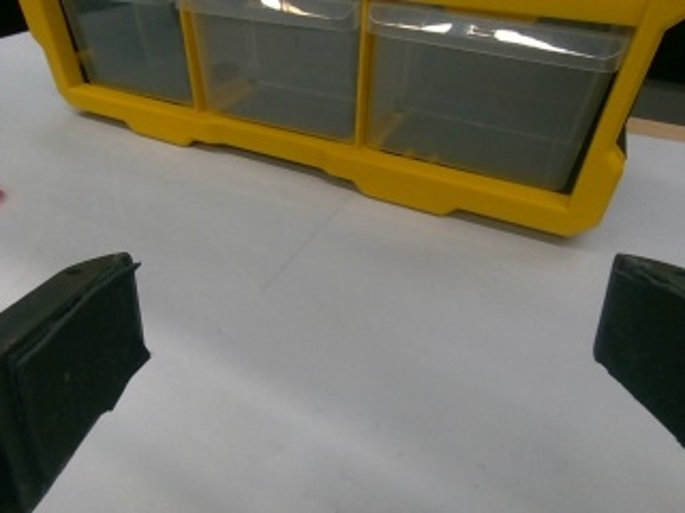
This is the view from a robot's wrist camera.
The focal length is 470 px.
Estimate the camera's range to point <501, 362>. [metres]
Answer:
0.193 metres.
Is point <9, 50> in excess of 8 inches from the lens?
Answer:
Yes.
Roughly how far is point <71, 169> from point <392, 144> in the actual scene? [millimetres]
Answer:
213 millimetres.
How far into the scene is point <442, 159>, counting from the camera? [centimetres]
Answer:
26.4 centimetres.
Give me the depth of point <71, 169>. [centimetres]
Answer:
30.4 centimetres.
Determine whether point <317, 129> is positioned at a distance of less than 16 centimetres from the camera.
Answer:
No.
